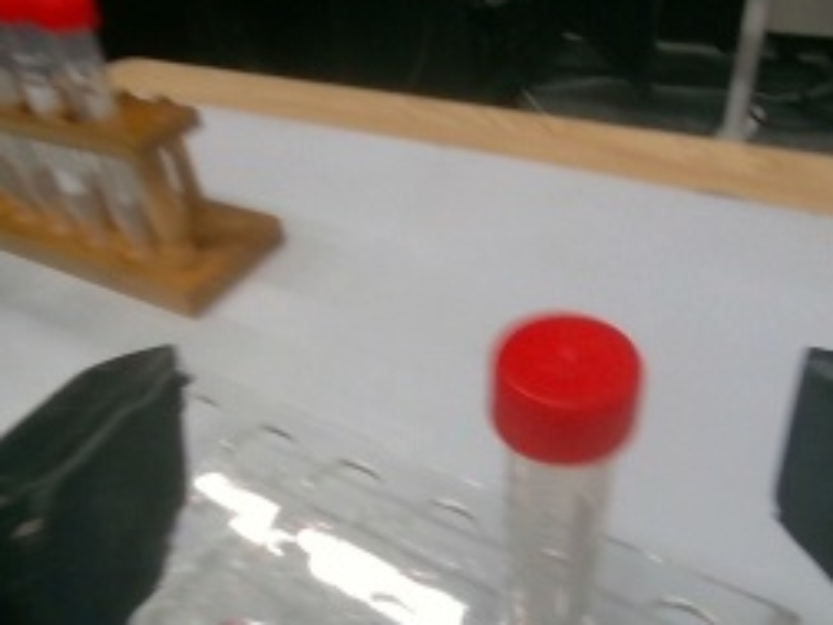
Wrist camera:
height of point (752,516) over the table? 0.0 in
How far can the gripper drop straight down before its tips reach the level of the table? 4.4 in
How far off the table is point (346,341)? 0.0 in
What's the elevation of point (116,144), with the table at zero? 3.2 in
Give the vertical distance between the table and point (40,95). 3.5 in
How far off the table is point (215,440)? 2.7 in
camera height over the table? 7.6 in
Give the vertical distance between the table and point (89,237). 0.7 in
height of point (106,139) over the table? 3.2 in
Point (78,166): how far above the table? 2.3 in
